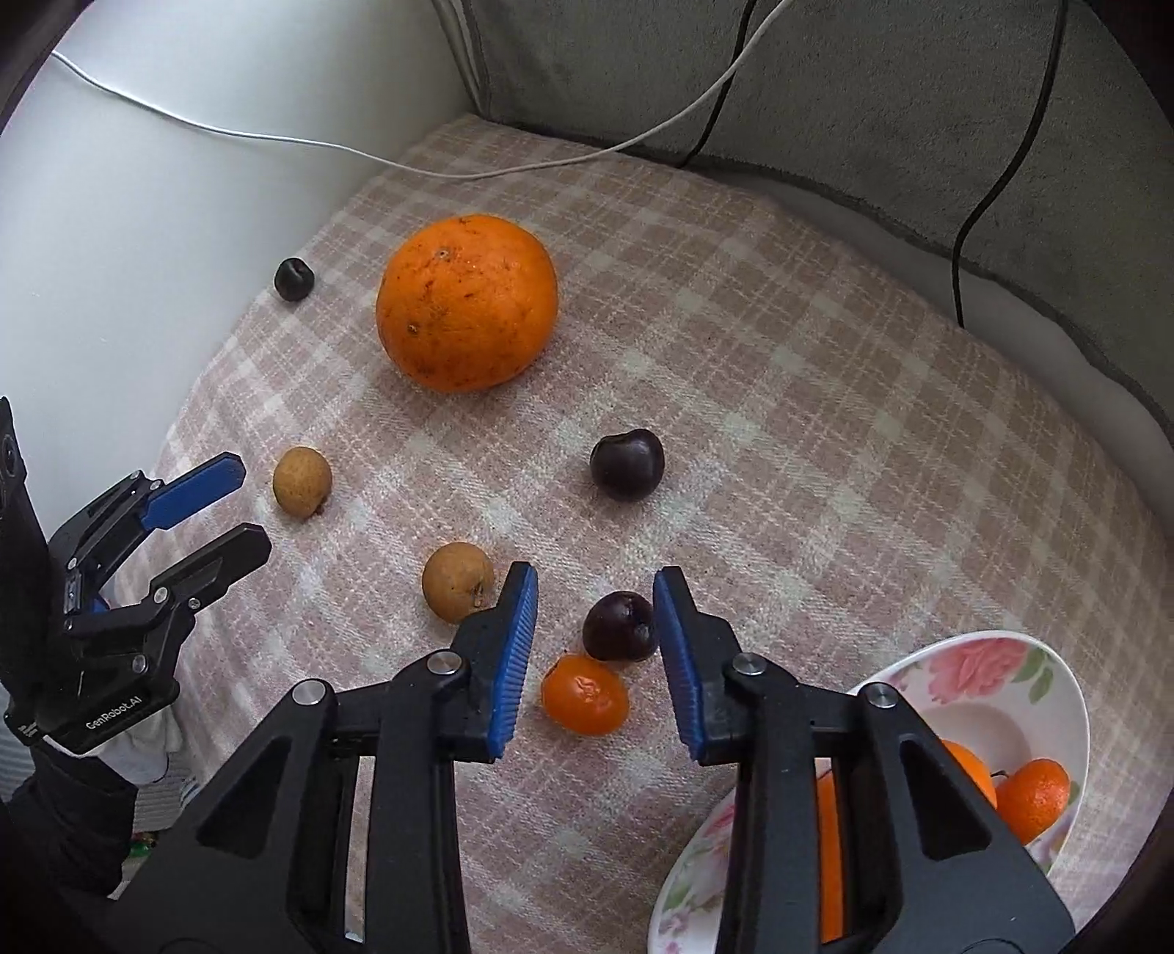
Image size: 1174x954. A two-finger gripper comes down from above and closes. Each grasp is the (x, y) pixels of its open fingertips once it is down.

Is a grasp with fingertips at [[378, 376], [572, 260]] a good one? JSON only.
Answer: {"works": true}

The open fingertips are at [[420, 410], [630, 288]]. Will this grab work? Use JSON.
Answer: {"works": false, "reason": "slips"}

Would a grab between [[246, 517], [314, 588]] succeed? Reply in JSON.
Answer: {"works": false, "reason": "misses"}

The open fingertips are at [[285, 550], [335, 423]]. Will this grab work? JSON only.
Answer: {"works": true}

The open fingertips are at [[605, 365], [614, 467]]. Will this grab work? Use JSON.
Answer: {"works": false, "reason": "finger_hits_object"}

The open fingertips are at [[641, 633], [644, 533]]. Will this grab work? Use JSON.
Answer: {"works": false, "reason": "misses"}

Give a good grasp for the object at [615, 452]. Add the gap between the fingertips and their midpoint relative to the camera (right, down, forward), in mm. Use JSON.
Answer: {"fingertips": [[624, 418], [633, 532]], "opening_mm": 41, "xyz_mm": [14, 3, 155]}

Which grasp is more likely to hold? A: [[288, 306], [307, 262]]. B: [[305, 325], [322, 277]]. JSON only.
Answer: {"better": "A", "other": "misses"}

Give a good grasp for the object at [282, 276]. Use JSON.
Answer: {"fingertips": [[269, 302], [327, 261]]}

